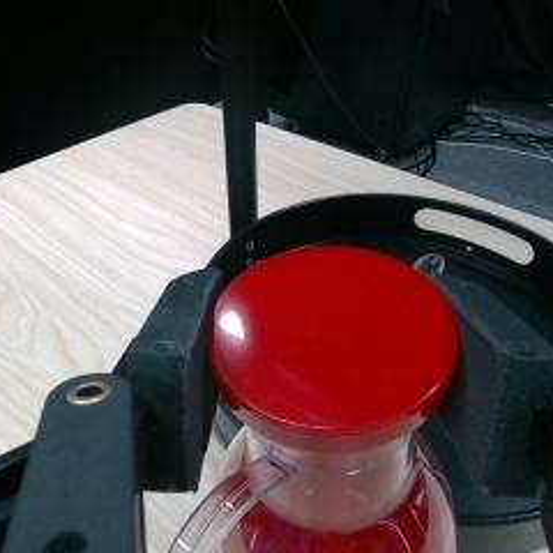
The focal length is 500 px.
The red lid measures 3.9 cm across.
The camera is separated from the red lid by 7.9 cm.
